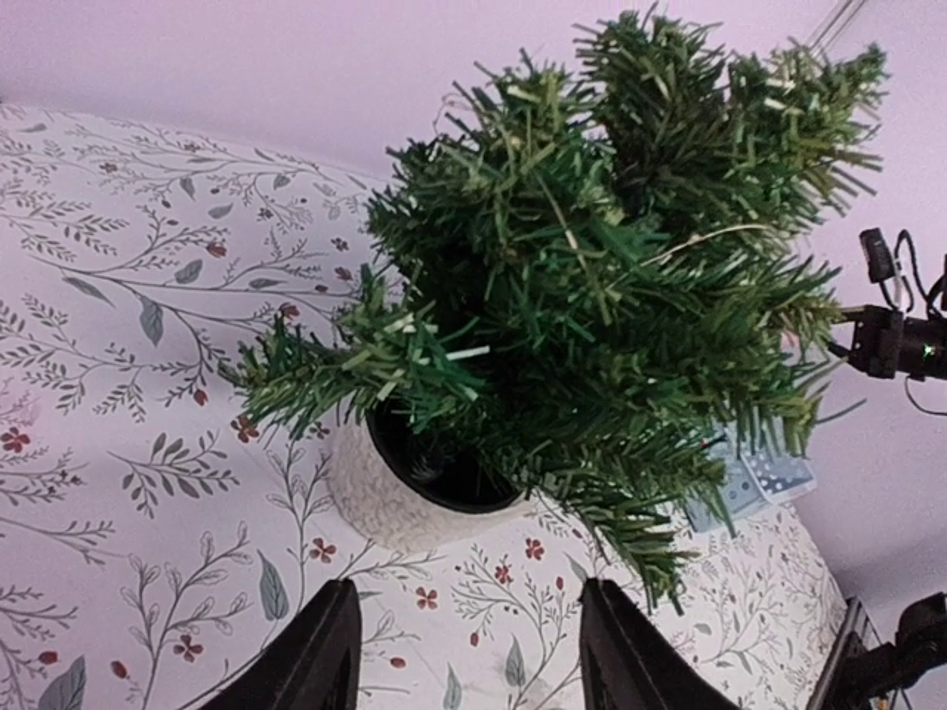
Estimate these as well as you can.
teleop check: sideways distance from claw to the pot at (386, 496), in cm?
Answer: 3.9 centimeters left.
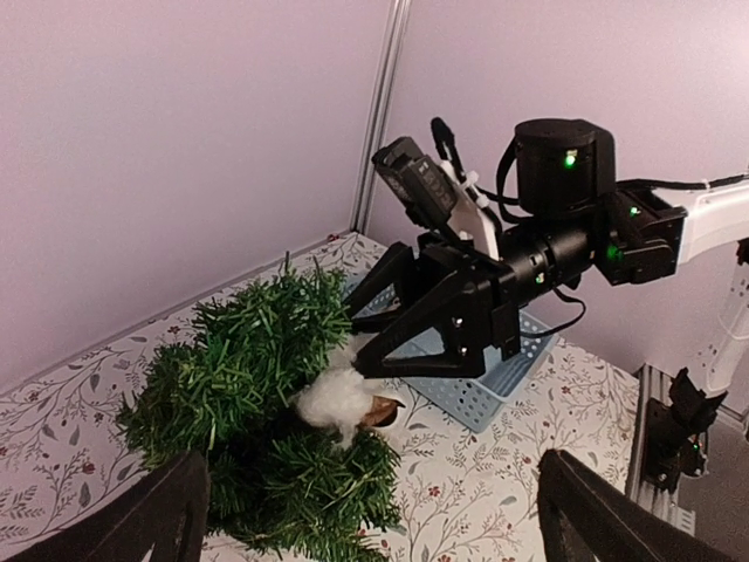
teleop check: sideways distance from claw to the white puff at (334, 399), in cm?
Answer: 2.0 centimeters left.
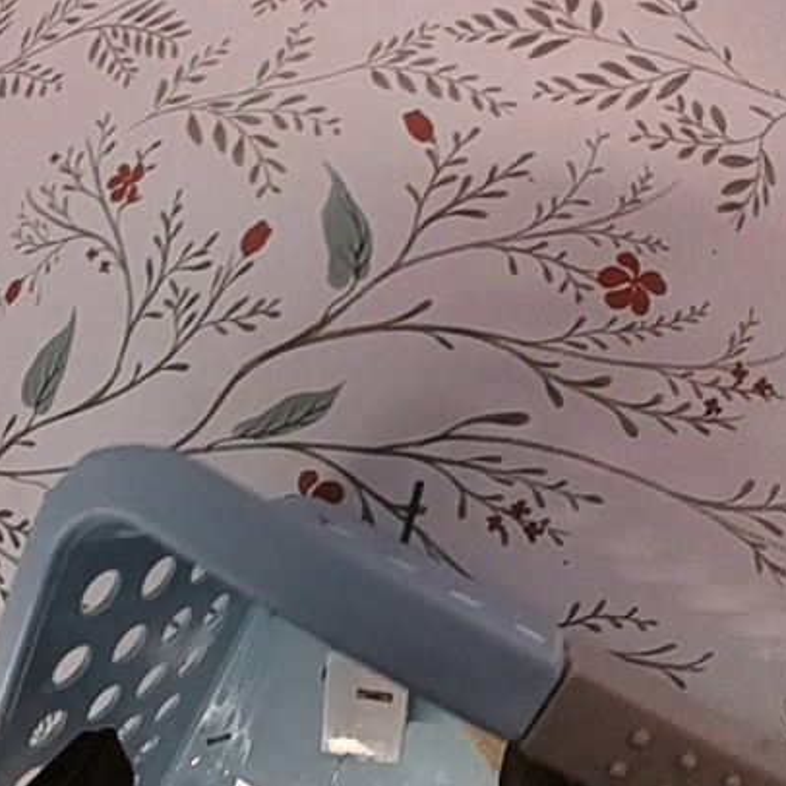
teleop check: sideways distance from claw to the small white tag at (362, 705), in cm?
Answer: 1.3 centimeters right.
